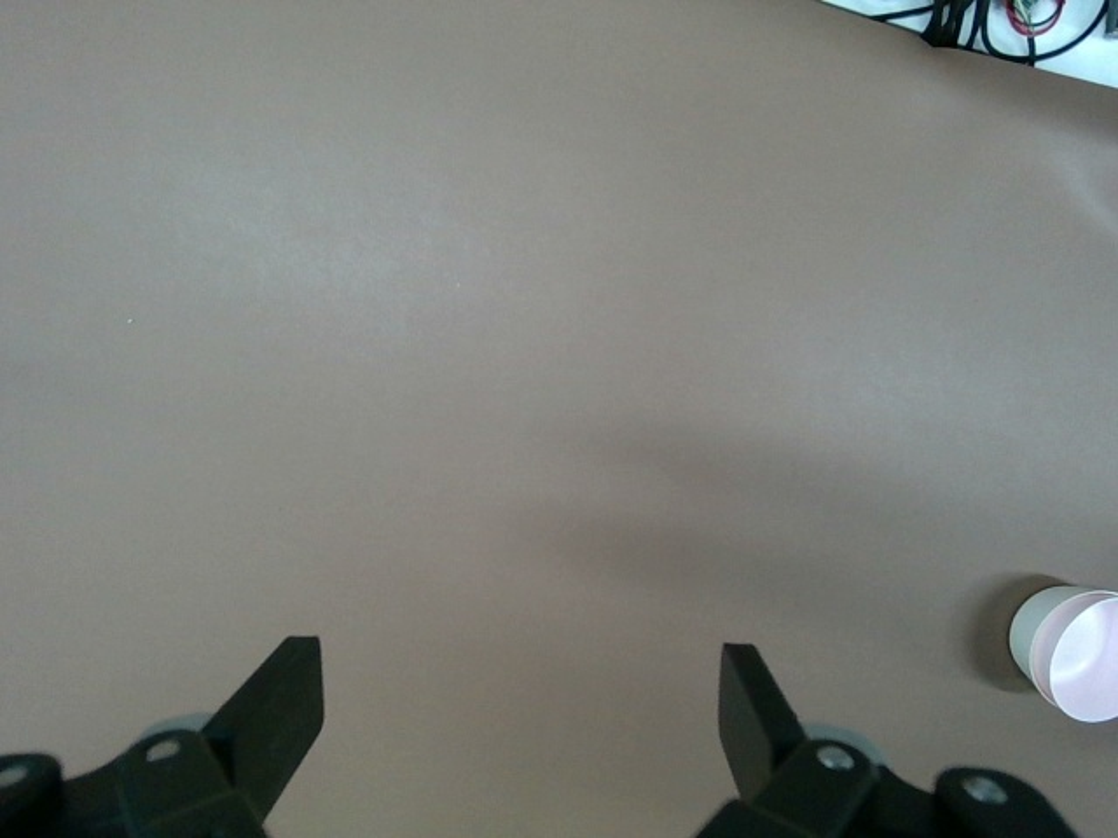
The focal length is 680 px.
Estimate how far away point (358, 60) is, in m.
0.574
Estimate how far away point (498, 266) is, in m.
0.597
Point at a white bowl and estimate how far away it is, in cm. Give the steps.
Pixel: (1043, 631)
Endpoints: (1062, 585), (1062, 711)
Span in the image = 711 - 585 = 126 px
Real span ≈ 11.2 cm
Distance from the camera = focal length * real span / span in the image = 680 * 11.2 / 126 = 60.4 cm
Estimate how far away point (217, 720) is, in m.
0.117
